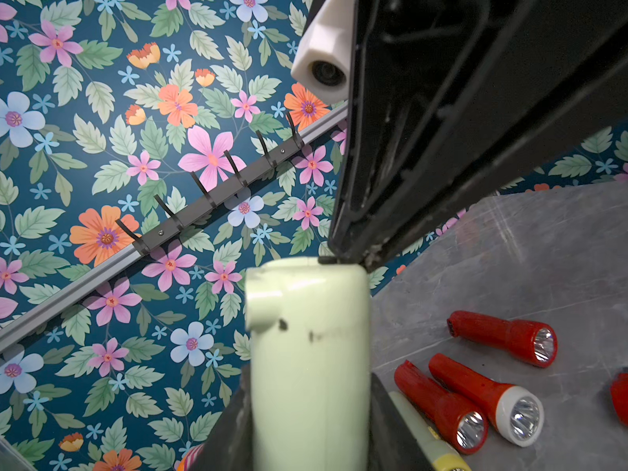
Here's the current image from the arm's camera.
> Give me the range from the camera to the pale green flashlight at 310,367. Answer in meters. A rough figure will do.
About 0.07 m from the camera.
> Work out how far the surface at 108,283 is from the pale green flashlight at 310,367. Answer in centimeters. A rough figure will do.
About 62 cm.
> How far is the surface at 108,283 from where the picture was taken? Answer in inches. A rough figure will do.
Maybe 21 in.
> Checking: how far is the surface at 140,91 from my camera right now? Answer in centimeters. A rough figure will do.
That's 52 cm.
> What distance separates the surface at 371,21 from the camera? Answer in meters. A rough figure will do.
About 0.08 m.
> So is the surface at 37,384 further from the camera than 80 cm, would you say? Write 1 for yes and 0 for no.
0
